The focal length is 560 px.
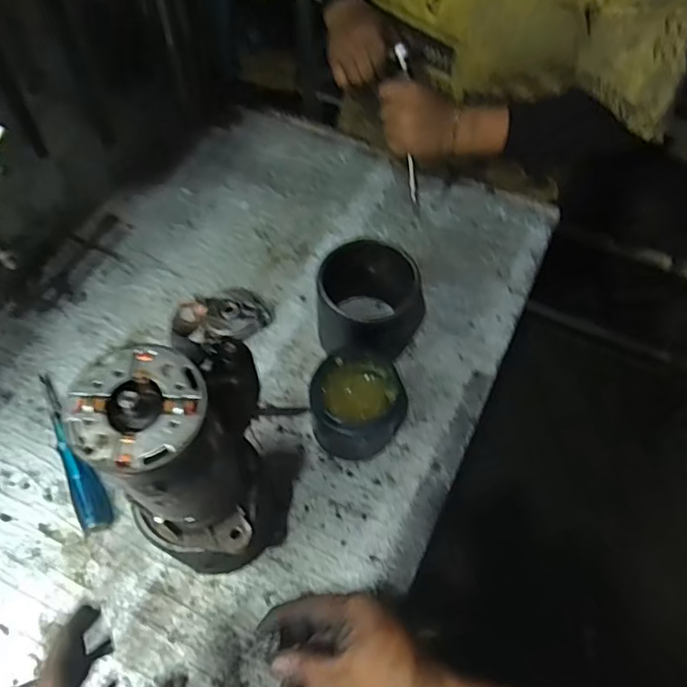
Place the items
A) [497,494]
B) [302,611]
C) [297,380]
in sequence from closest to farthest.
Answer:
[302,611]
[297,380]
[497,494]

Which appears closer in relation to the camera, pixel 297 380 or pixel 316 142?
pixel 297 380

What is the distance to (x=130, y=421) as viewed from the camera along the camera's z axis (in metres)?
0.307

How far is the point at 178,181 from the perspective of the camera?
0.803m

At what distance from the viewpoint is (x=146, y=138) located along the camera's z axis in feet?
2.534

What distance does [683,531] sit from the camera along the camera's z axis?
1.611 m

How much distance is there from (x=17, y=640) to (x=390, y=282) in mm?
519

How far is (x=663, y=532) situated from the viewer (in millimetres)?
1655

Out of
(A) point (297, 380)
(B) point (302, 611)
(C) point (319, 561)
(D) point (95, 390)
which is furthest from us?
(A) point (297, 380)

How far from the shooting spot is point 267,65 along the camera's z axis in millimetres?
1551

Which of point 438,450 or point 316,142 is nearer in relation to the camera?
point 438,450

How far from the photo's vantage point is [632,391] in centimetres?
161.4

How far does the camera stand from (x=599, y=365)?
1679 millimetres

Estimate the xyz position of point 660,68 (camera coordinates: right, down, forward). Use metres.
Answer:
(0.338, -0.293, 0.594)

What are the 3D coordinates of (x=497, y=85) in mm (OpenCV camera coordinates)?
(181, -303, 655)

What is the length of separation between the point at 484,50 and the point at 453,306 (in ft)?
0.968

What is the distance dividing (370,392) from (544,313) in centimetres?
131.3

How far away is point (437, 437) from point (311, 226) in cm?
33.3

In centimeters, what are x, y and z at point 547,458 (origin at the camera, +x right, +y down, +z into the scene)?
(67.2, 37.9, 183.4)

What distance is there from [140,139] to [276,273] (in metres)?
0.273

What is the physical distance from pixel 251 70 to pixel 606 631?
203.3cm

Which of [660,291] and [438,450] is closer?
[438,450]

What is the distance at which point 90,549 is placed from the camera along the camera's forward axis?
1.826ft
